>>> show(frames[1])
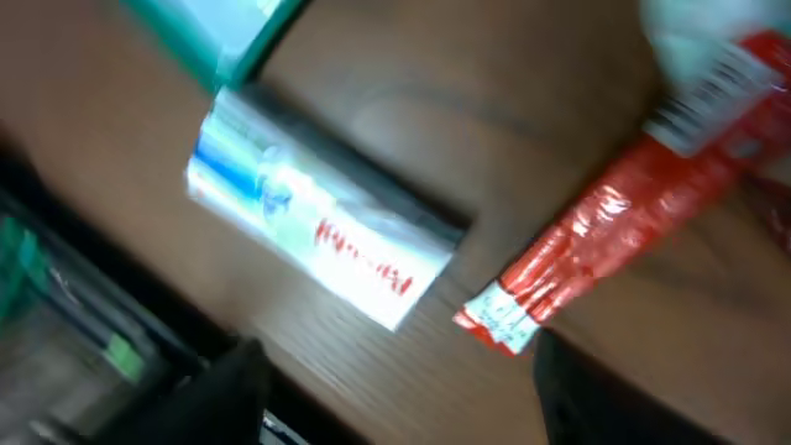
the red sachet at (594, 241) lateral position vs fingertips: Right 7.6 cm.
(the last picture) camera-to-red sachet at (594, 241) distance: 15.0 cm.
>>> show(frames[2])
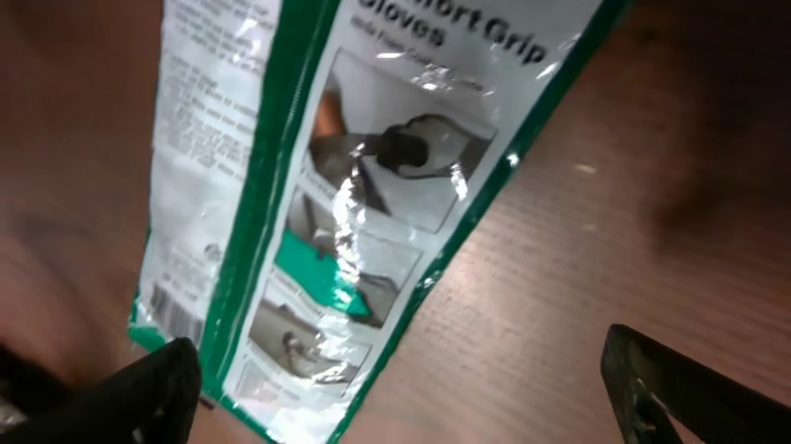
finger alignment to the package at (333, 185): Left 1.9 cm, up 2.7 cm.
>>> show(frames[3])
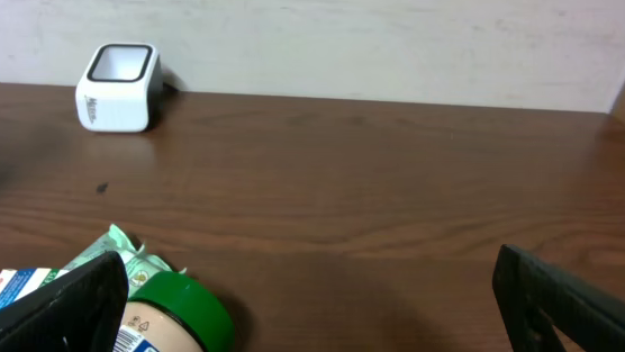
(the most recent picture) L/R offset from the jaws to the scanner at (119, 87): Left 23.5 cm.
